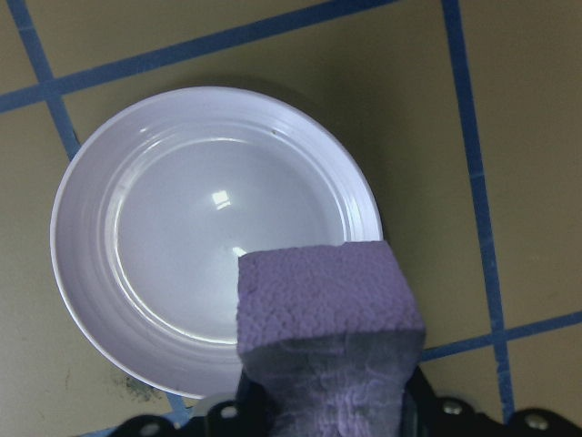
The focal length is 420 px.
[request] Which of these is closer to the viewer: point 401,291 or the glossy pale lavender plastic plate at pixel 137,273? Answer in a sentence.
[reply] Comparing point 401,291 and the glossy pale lavender plastic plate at pixel 137,273, the smaller distance from the camera belongs to point 401,291.
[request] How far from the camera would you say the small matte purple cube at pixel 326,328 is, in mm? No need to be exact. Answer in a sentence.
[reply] Measured from the camera, the small matte purple cube at pixel 326,328 is 120 mm away.
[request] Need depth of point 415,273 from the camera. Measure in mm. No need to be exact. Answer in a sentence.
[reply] Along the camera's viewing axis, point 415,273 is 288 mm out.
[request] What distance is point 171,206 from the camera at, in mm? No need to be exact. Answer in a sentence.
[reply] The estimated depth of point 171,206 from the camera is 266 mm.
